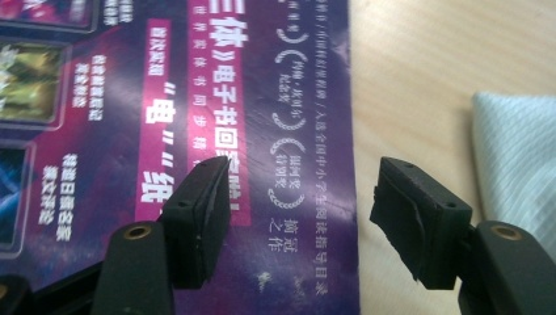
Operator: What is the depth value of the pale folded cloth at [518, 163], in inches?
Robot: The z-distance from the camera to the pale folded cloth at [518, 163] is 4.6 in.
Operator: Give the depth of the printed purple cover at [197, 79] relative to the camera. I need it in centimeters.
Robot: The printed purple cover at [197, 79] lies at roughly 11.3 cm from the camera.
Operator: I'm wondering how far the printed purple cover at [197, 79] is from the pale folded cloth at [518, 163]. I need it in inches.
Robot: The actual distance between the pale folded cloth at [518, 163] and the printed purple cover at [197, 79] is close to 5.3 in.
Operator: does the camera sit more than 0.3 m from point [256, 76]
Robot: No.
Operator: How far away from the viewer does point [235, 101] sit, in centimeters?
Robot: The range from the camera to point [235, 101] is 11.1 cm.
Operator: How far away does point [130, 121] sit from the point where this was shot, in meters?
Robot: From where the picture was taken, point [130, 121] is about 0.102 m away.
